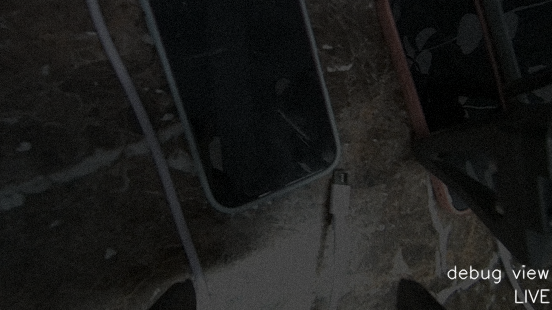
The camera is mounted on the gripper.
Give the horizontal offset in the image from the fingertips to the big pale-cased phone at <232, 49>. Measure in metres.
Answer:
Left 0.030m
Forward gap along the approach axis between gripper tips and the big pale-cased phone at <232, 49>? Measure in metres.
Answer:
0.075m
